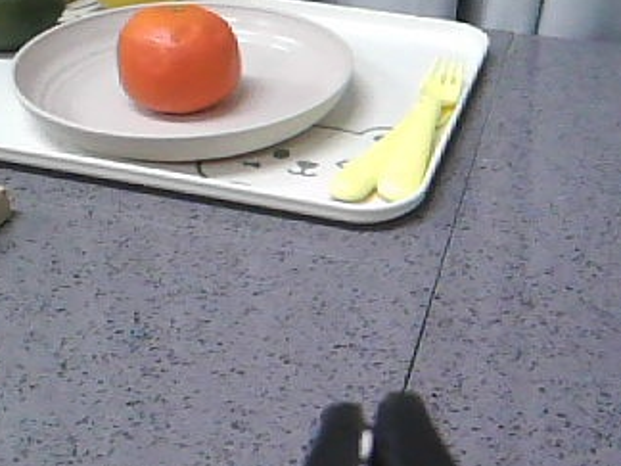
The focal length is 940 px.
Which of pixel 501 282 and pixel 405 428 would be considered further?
pixel 501 282

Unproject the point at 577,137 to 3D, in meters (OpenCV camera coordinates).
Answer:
(0.157, -0.056, 0.547)

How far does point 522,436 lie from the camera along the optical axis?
1.136 ft

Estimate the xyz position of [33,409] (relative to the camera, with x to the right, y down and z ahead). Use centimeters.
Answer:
(-10.2, 6.5, 36.0)

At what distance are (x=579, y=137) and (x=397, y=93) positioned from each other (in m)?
0.117

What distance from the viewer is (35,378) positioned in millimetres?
374

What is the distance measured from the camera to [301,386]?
36.8cm

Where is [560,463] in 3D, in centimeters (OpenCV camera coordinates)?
(8.9, 8.2, 33.5)

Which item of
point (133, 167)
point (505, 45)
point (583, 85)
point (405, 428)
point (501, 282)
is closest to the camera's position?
point (405, 428)

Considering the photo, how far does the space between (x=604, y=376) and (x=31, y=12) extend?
1.405ft

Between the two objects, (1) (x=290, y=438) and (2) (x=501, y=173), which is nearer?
(1) (x=290, y=438)

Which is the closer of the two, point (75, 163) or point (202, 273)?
point (202, 273)

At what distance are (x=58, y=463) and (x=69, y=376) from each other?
0.144 feet

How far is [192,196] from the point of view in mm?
492

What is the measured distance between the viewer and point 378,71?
619mm

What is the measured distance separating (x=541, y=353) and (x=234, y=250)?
5.93 inches

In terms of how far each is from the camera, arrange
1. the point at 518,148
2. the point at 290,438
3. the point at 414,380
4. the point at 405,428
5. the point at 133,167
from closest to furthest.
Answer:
1. the point at 405,428
2. the point at 290,438
3. the point at 414,380
4. the point at 133,167
5. the point at 518,148

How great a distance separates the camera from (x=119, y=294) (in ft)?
1.372

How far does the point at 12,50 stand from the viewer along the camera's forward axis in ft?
2.084

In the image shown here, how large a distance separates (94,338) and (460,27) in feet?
1.231

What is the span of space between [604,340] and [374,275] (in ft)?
0.344

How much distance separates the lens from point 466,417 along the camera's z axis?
0.355 metres

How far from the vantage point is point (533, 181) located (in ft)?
1.652
